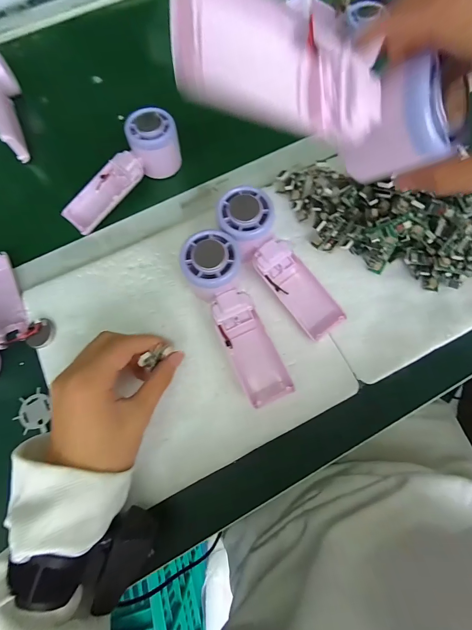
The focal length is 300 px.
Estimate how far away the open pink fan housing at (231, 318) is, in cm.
27.9
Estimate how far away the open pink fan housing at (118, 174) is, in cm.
35.7
